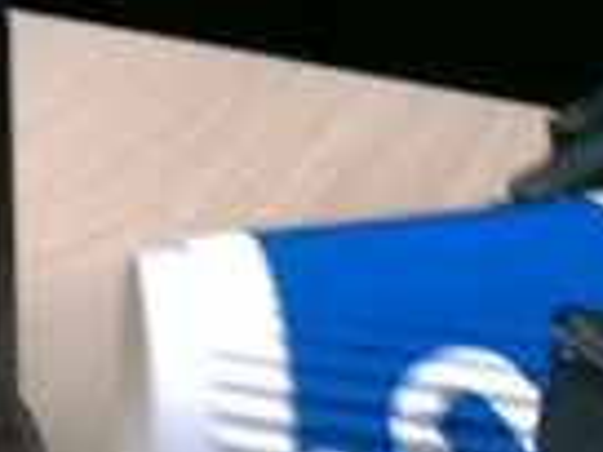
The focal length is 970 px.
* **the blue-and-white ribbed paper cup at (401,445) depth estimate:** 117 mm
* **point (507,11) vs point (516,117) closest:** point (516,117)
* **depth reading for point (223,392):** 116 mm
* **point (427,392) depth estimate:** 119 mm
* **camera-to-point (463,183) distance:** 416 mm
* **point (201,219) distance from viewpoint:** 366 mm
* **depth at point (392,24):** 1134 mm
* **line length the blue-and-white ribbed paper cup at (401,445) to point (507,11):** 1030 mm
